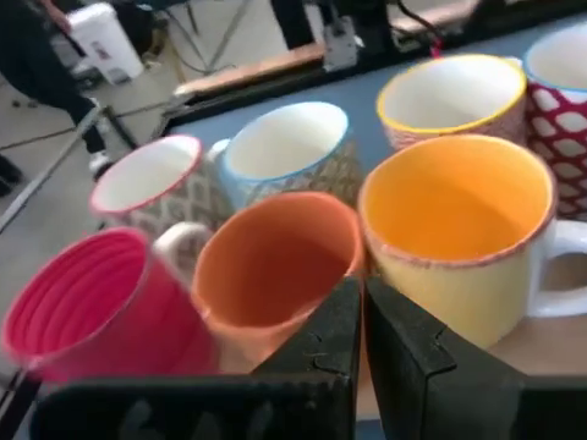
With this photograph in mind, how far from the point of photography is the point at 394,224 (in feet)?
0.671

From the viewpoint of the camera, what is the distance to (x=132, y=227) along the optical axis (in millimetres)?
258

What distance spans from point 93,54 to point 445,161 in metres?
4.259

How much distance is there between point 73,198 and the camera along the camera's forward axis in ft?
8.241

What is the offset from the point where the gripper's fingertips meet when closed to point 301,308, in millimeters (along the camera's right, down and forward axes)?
(-13, 38, 153)

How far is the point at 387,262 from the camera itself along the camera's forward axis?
172mm

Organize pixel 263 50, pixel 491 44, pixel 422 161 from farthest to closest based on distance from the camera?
1. pixel 263 50
2. pixel 491 44
3. pixel 422 161

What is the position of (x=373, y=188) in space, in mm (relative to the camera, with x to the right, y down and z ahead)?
(41, -16, 198)

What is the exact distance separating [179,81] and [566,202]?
11.367 ft

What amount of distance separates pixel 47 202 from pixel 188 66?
1.576m

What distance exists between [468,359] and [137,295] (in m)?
0.177

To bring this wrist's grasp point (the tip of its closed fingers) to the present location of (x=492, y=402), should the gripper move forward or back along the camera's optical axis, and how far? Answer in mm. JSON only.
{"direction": "back", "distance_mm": 70}

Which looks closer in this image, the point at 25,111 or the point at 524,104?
the point at 524,104

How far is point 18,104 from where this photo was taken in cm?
436.5

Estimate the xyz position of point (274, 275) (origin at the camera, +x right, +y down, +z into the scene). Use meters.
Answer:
(-0.011, 0.034, 0.247)

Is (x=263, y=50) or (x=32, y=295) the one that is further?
(x=263, y=50)

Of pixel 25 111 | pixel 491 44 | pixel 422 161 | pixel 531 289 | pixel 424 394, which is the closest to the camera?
pixel 424 394

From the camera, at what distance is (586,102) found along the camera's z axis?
0.624ft

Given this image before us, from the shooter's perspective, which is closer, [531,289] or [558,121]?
[531,289]

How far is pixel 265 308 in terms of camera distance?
24.3 centimetres

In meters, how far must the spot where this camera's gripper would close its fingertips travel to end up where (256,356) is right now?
0.091

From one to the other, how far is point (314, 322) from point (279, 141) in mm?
194

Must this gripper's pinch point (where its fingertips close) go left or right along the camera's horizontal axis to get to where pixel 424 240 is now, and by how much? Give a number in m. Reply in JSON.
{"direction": "right", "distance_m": 0.054}

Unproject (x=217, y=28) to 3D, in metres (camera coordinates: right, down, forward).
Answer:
(-0.713, -1.806, 3.805)

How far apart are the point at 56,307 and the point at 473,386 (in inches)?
9.91

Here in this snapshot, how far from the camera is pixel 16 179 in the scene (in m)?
3.022

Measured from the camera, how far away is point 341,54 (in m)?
0.619
